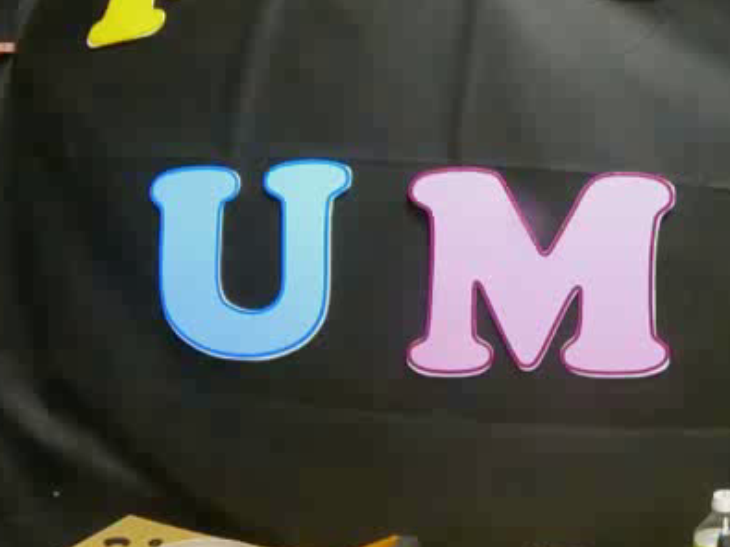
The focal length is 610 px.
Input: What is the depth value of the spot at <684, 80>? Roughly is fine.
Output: about 72 centimetres
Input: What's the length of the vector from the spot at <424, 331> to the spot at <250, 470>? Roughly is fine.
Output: about 37 centimetres
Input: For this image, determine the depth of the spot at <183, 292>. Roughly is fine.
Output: about 91 centimetres
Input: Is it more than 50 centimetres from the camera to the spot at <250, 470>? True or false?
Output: true
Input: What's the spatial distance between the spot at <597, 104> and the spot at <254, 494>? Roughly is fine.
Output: about 82 centimetres
